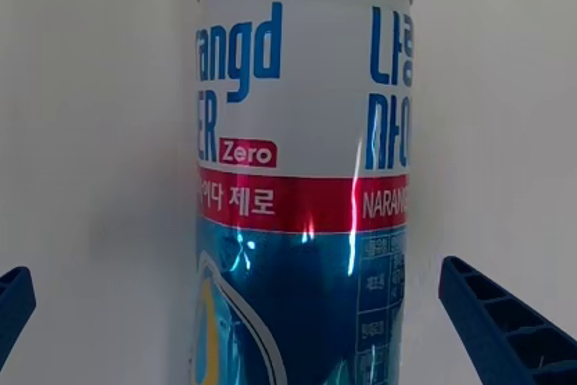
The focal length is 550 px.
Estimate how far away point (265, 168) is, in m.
0.111
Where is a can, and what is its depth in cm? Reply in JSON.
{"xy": [300, 274], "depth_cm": 11.1}
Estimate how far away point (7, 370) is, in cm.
15.0
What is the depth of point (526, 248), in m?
0.165
